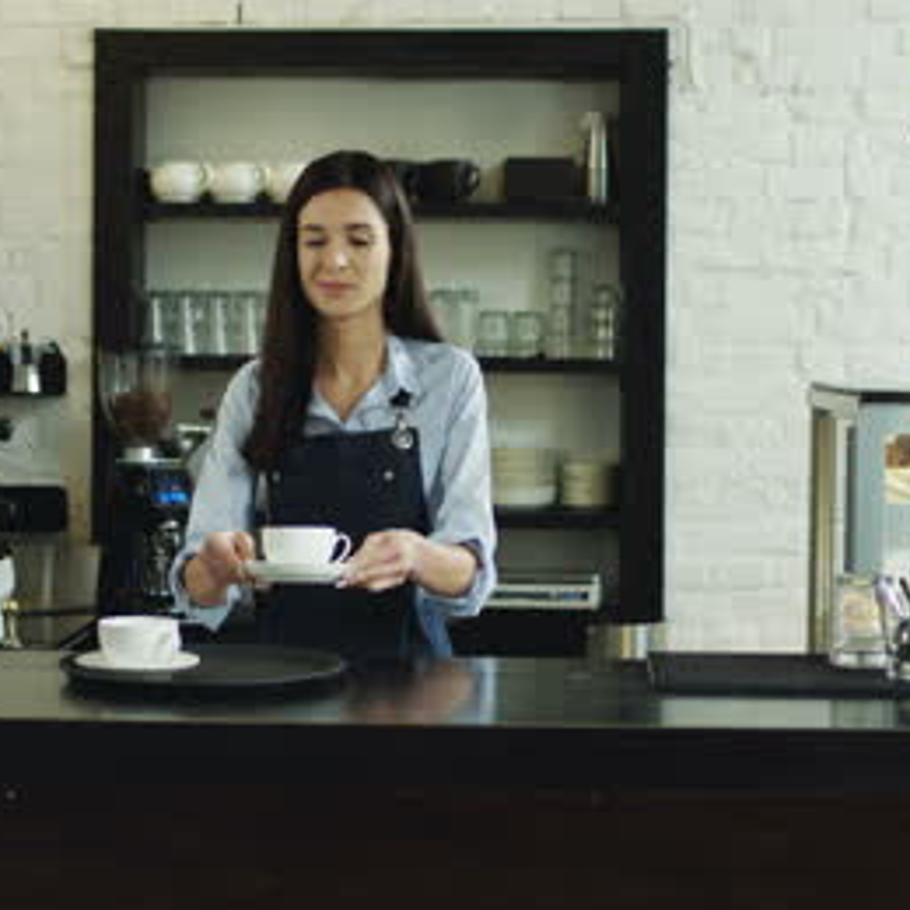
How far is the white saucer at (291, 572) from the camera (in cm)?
238.3
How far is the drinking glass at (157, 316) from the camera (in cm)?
554.7
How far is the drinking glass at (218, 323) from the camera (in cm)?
551.2
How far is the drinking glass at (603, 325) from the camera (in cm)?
555.9
